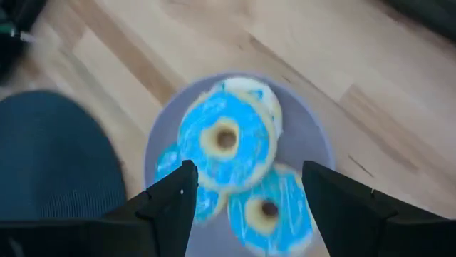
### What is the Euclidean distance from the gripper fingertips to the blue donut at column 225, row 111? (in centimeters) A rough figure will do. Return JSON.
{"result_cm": 7}

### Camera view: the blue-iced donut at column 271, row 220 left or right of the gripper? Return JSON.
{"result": "right"}

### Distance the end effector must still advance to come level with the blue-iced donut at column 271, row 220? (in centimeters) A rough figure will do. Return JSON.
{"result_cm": 6}

